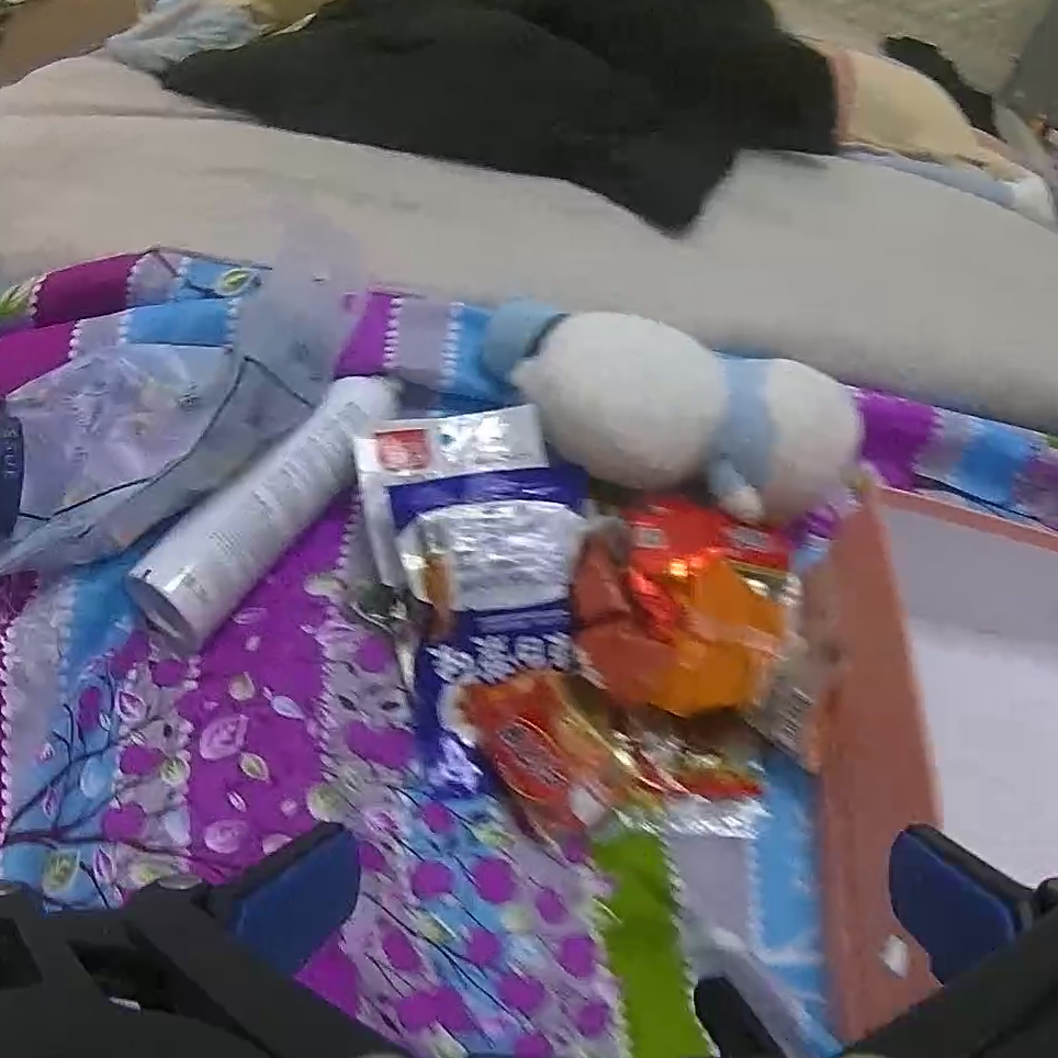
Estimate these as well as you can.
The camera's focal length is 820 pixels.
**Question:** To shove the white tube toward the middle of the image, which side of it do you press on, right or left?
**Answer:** left

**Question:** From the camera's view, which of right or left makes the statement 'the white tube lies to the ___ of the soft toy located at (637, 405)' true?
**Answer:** left

